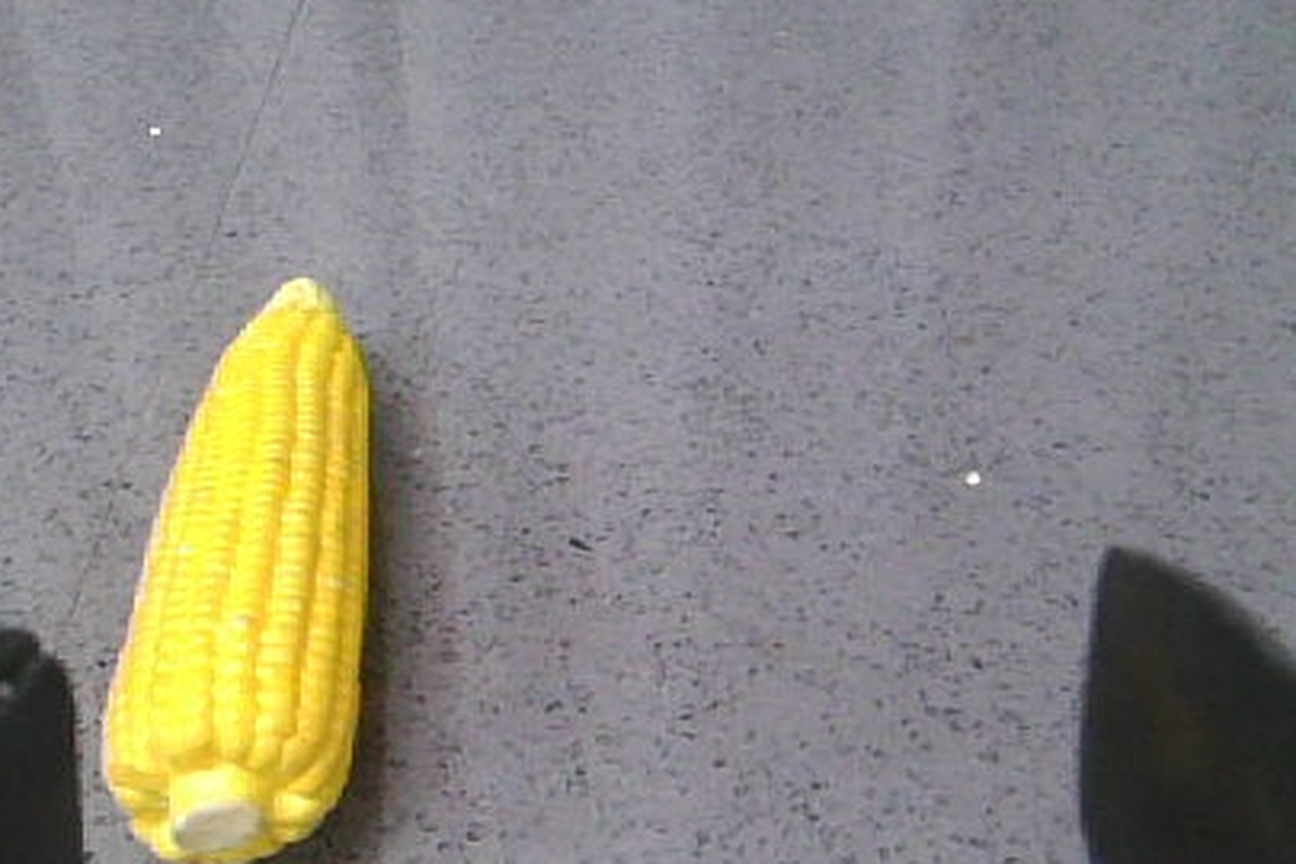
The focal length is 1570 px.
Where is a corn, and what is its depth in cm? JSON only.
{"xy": [232, 705], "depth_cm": 30.1}
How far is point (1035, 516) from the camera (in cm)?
40.2
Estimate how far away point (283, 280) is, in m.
0.500
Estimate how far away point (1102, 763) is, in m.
0.115
